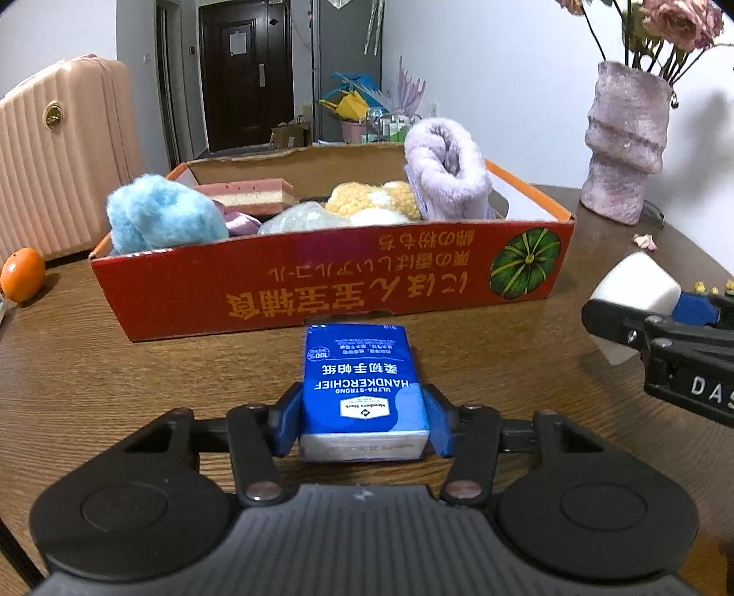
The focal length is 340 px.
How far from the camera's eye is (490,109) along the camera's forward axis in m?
1.053

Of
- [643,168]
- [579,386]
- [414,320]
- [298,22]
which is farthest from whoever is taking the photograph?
[298,22]

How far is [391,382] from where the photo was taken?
0.498 feet

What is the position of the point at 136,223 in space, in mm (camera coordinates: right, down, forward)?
(-125, -45, 153)

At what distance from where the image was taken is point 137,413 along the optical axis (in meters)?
0.160

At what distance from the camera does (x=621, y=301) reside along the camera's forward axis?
5.25 inches

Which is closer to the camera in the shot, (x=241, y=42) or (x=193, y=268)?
(x=193, y=268)

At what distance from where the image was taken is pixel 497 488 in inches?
5.27

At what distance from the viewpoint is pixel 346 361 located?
0.525 ft

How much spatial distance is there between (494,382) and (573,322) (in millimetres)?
98

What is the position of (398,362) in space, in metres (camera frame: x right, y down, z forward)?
(0.016, 0.027, 0.163)

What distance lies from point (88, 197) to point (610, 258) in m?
0.576

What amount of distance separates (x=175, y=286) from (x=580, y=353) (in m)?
0.264

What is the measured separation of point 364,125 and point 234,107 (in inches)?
105.95

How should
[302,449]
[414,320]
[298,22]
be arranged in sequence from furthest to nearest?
[298,22] → [414,320] → [302,449]

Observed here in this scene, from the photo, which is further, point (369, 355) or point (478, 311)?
point (478, 311)

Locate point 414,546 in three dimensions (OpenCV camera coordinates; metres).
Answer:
(0.008, 0.038, 0.045)

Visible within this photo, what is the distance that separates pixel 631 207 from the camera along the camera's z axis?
1.254 ft

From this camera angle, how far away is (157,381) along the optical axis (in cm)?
18.0

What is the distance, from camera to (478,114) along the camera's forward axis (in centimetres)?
114.6

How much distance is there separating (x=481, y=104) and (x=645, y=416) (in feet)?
4.250

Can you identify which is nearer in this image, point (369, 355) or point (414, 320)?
point (369, 355)

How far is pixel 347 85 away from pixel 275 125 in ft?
7.267
